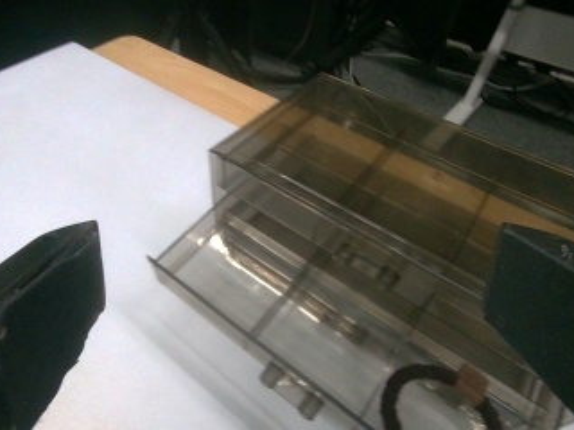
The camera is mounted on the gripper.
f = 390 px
pixel (212, 113)/pixel (176, 325) closer to camera	pixel (176, 325)
pixel (20, 224) distance to camera (cm)	32
camera range to pixel (158, 210) (cm)	34
pixel (67, 404) depth (from camera) (cm)	23
pixel (158, 210) to pixel (431, 178) straight line (cm)	23
distance from camera to pixel (180, 249) (cm)	25
pixel (431, 178) observed depth (cm)	31
